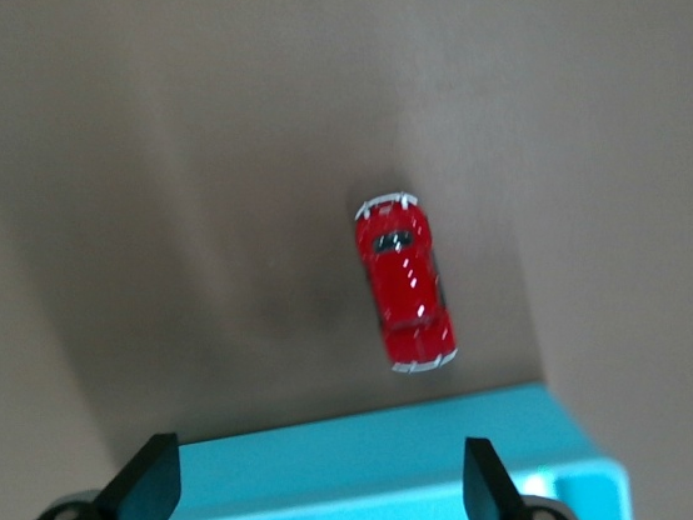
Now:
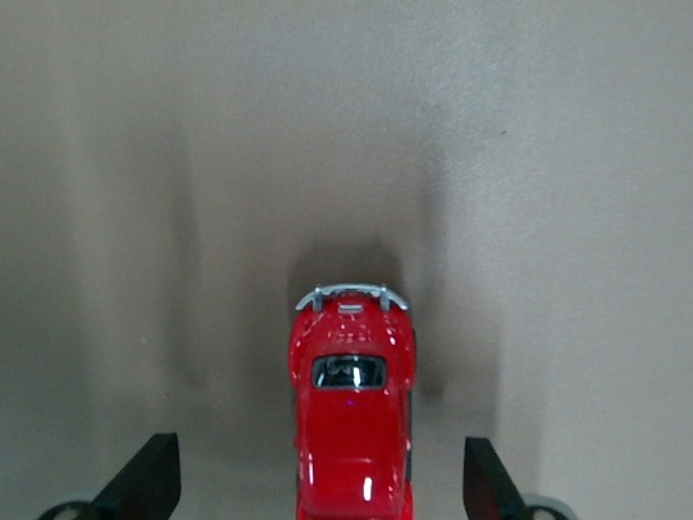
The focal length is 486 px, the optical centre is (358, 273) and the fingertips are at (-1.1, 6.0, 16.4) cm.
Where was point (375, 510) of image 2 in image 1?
[426, 320]
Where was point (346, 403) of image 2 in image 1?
[393, 256]
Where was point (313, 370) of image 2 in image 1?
[373, 246]
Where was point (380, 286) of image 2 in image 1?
[400, 193]
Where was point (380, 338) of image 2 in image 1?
[405, 220]
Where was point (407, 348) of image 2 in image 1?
[421, 222]
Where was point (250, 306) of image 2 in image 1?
[328, 228]
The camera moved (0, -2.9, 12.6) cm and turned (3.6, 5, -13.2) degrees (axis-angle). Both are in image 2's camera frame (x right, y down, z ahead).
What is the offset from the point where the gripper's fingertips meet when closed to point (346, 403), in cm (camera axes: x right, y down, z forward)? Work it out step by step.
Same point in image 1: (393, 256)
Lens distortion: small
With the camera's turn undone = (393, 256) rotated by (-3.6, -5, 13.2) degrees = (350, 290)
Disparity in y = 290 - 403 = -113 px
Pixels from centre = 290 - 273 = 17 px
Depth = (focal length * move down - pixels from centre * move ahead) / disparity = (486 * (-2.9) - 17 * 12.6) / (-113) = (-1409.4 - 214.2) / (-113) = -1623.6 / (-113) = 14.4 cm
Right of the camera = (x - centre x) * depth / focal length = (346 - 358) * 14.4 / 486 = -0.4 cm
Down from the camera = (y - centre y) * depth / focal length = (403 - 273) * 14.4 / 486 = 3.9 cm
From the fingertips = (right, down, depth) - fingertips = (-0.4, 3.9, 14.4) - (-1.1, 6.0, 16.4) = (0.7, -2.1, -2.0) cm
Between the fingers? no
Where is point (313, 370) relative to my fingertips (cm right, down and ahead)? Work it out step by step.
Same point in image 1: (373, 246)
Lens distortion: small
With the camera's turn undone = (373, 246) rotated by (-3.6, -5, 13.2) degrees = (333, 276)
Disparity in y = 276 - 370 = -94 px
Pixels from centre = 276 - 273 = 3 px
Depth = (focal length * move down - pixels from centre * move ahead) / disparity = (486 * (-2.9) - 3 * 12.6) / (-94) = (-1409.4 - 37.8) / (-94) = -1447.2 / (-94) = 15.4 cm
Right of the camera = (x - centre x) * depth / focal length = (313 - 358) * 15.4 / 486 = -1.4 cm
Down from the camera = (y - centre y) * depth / focal length = (370 - 273) * 15.4 / 486 = 3.1 cm
From the fingertips = (right, down, depth) - fingertips = (-1.4, 3.1, 15.4) - (-1.1, 6.0, 16.4) = (-0.3, -2.9, -1.0) cm
Between the fingers? no
